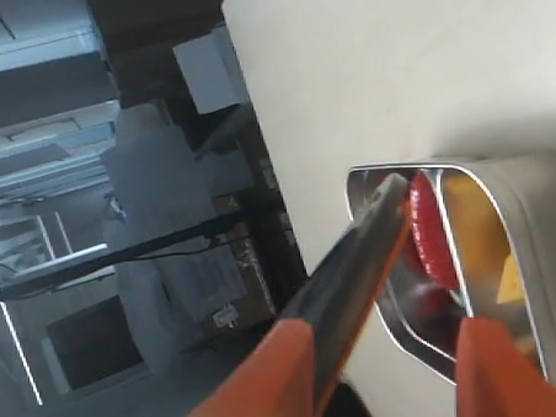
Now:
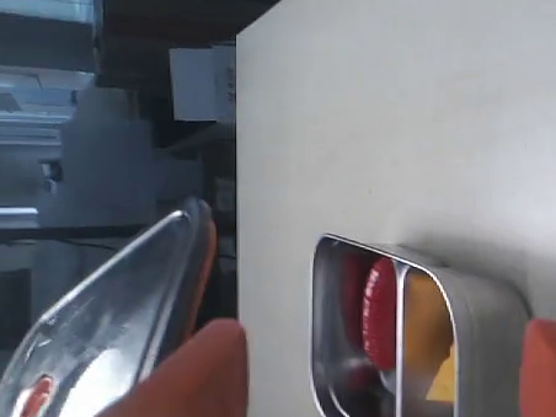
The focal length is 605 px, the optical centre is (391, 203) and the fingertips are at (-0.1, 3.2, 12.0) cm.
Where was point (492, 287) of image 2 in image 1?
[536, 162]
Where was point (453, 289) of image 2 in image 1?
[492, 179]
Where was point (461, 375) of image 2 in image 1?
[523, 265]
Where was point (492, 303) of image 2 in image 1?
[540, 178]
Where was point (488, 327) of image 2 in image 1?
[542, 206]
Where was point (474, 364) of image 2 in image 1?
[535, 249]
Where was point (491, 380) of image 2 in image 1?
out of view
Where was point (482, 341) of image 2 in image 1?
[538, 222]
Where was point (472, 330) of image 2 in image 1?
[524, 214]
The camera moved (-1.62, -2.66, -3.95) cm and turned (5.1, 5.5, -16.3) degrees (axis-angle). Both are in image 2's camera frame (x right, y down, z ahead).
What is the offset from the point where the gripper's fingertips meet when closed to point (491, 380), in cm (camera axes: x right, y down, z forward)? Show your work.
Match in image 1: out of view, so can't triangulate
Estimated depth ≈ 33.8 cm
Right of the camera = (x - centre x) * depth / focal length = (491 - 391) * 33.8 / 605 = 5.6 cm
Down from the camera = (y - centre y) * depth / focal length = (380 - 203) * 33.8 / 605 = 9.9 cm
From the fingertips = (right, down, depth) - fingertips = (5.6, 9.9, 33.8) - (-0.1, 3.2, 12.0) = (5.7, 6.7, 21.8) cm
If I closed now, would that point be between the fingertips? no
